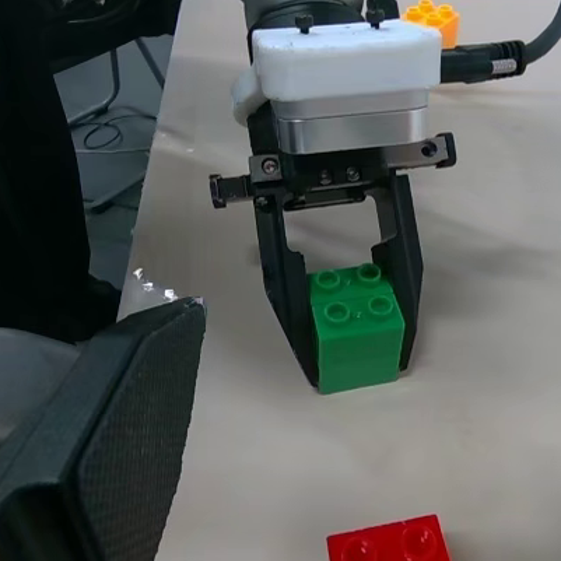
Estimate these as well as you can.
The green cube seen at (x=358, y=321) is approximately 1.2 inches in width.
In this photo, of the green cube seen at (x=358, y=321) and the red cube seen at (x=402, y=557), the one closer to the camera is the red cube.
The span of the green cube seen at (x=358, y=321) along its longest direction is 1.7 inches.
